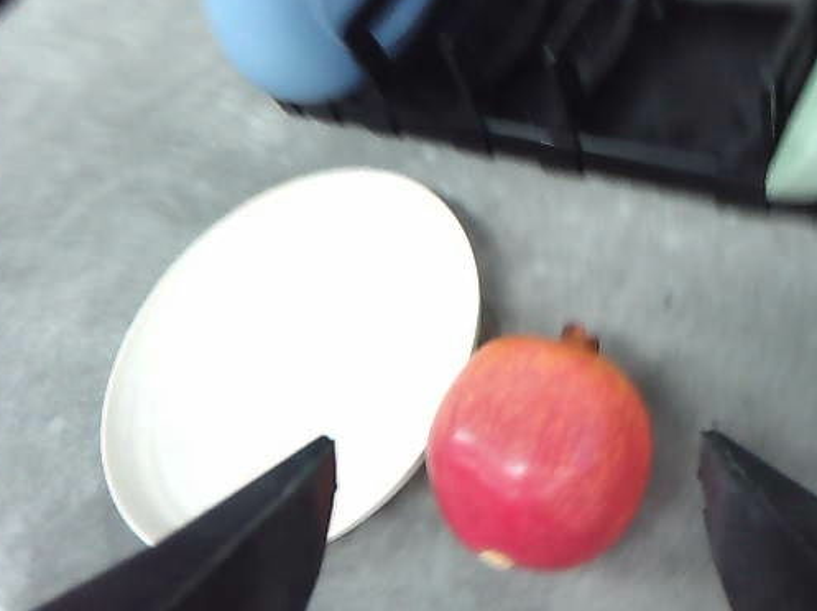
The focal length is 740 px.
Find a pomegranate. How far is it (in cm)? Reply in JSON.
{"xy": [540, 442], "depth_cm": 22.8}
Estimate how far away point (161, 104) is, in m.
0.542
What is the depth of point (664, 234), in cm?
33.4
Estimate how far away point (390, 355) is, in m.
0.352
